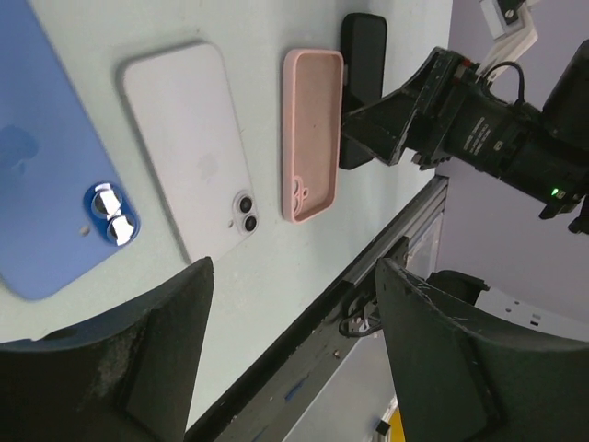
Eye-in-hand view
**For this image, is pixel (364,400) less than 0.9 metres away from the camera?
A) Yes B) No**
A) Yes

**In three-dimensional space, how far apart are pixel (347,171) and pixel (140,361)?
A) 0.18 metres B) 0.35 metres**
B) 0.35 metres

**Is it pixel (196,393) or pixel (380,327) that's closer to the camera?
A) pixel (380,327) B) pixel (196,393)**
B) pixel (196,393)

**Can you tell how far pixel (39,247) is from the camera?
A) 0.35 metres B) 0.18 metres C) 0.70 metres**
B) 0.18 metres

